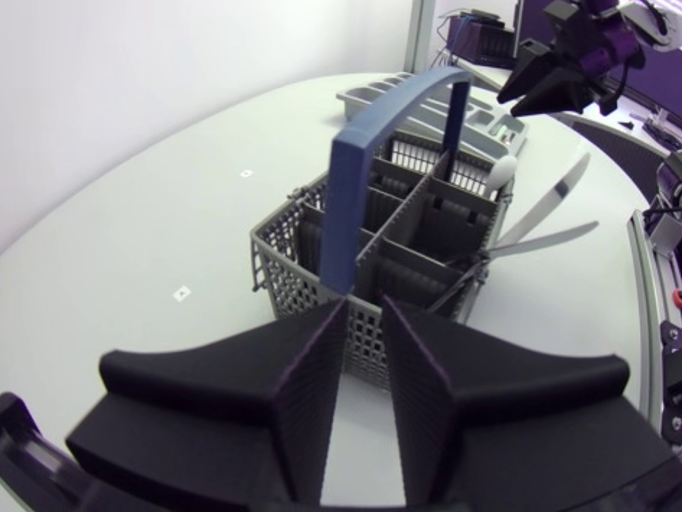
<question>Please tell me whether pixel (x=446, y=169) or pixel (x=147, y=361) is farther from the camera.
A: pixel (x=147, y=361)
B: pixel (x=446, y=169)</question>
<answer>B</answer>
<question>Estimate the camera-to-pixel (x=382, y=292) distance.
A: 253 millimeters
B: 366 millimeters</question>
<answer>A</answer>
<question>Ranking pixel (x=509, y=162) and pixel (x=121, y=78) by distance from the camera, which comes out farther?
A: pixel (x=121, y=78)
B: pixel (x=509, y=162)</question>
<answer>A</answer>
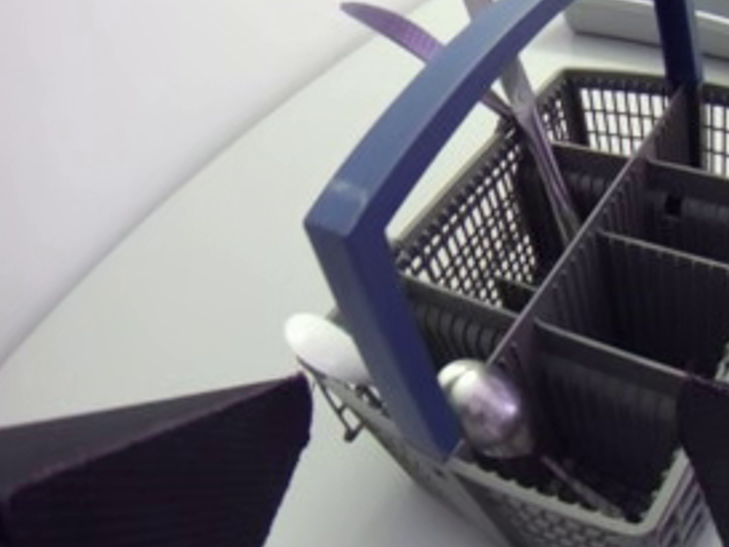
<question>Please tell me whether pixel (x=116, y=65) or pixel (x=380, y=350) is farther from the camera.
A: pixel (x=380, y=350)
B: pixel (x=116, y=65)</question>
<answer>B</answer>
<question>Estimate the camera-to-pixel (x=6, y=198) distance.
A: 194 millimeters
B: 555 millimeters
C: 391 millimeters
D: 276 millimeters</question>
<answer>B</answer>
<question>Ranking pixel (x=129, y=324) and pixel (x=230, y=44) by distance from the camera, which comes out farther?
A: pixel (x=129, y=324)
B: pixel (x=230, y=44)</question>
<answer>B</answer>
